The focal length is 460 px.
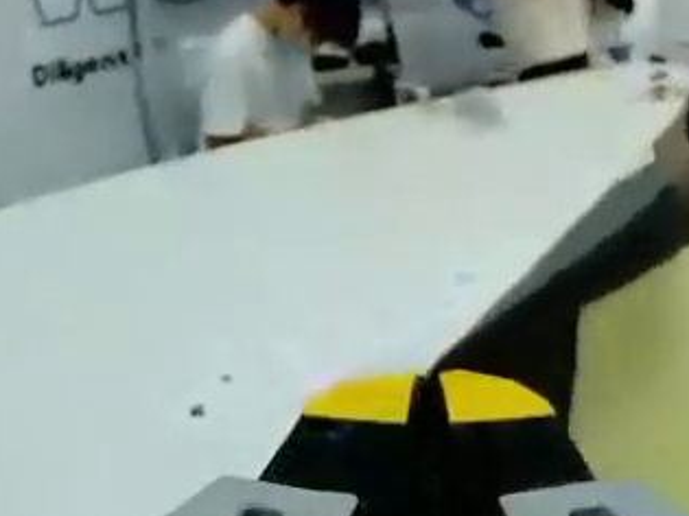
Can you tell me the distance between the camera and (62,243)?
506 mm

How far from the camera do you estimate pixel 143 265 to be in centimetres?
44.5

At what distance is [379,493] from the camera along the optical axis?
7.3 cm

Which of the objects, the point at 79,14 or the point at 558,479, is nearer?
the point at 558,479

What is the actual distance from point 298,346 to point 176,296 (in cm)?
13.7

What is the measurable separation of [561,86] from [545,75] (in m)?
0.220

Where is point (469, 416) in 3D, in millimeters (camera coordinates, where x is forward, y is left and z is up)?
(90, -24, -34)

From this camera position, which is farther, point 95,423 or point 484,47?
point 484,47

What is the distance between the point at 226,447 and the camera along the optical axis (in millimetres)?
244

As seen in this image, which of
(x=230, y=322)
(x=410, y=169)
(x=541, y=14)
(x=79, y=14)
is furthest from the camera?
(x=79, y=14)

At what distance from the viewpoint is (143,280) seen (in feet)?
1.367

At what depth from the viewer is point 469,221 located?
17.83 inches

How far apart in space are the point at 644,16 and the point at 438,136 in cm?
454.0

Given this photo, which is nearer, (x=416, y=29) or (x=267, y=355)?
(x=267, y=355)

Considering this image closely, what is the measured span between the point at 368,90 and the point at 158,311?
1943mm

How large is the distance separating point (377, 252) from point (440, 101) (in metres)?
0.674

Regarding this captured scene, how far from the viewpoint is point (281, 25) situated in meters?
1.183

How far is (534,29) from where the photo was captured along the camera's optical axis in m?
1.194

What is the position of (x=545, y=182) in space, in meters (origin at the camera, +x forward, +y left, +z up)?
(0.516, -0.241, 0.086)

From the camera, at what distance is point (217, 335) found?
0.338 meters

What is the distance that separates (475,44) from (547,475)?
2.468 m

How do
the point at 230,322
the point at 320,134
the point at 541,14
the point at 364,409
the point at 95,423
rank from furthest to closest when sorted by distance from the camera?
the point at 541,14, the point at 320,134, the point at 230,322, the point at 95,423, the point at 364,409

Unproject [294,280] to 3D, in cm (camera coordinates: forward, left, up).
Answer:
(39.7, 4.3, -2.0)
